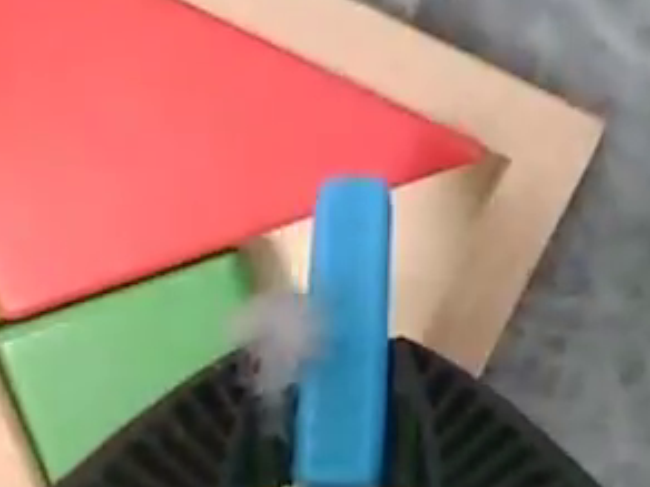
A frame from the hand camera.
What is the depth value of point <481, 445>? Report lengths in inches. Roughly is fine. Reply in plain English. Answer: In camera coordinates, point <481, 445> has a depth of 4 inches.
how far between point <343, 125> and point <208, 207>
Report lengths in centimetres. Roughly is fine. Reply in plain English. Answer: The distance separating point <343, 125> and point <208, 207> is roughly 2 centimetres.
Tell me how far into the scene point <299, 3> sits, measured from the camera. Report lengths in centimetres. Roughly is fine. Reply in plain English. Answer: The distance from the camera to point <299, 3> is 13 centimetres.
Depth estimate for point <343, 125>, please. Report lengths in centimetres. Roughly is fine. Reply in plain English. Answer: Point <343, 125> lies at roughly 13 centimetres from the camera.
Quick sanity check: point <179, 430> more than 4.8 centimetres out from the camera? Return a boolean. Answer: true
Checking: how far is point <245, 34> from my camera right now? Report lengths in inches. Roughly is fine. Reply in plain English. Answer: The distance from the camera to point <245, 34> is 5 inches.
